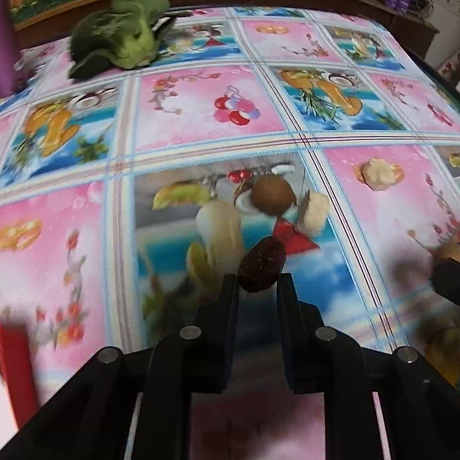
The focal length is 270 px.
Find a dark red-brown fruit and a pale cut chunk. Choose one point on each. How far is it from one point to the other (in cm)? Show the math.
Dark red-brown fruit: pixel (261, 264), depth ≈ 12.0 cm
Pale cut chunk: pixel (312, 214), depth ≈ 15.0 cm
Offset in the image plane ≈ 3.7 cm
Depth offset = 15.0 - 12.0 = 3.0 cm
Distance = √(offset in the image plane² + depth offset²) = √(3.7² + 3.0²) = 4.8 cm
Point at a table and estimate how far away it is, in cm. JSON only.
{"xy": [188, 102], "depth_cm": 22.5}
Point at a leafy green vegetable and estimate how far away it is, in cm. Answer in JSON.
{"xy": [118, 36], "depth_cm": 20.8}
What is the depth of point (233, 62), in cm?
27.6
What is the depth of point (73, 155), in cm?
17.9
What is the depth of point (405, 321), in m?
0.140
